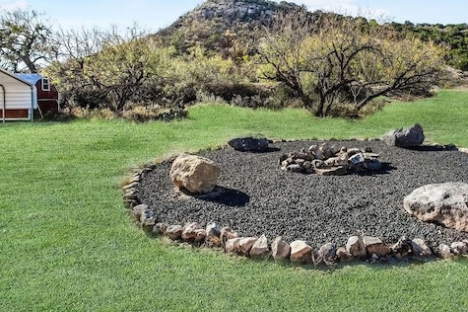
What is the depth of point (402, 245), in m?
5.020
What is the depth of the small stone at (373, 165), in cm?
839.8
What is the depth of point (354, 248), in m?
4.969
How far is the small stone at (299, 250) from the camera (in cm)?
484.4
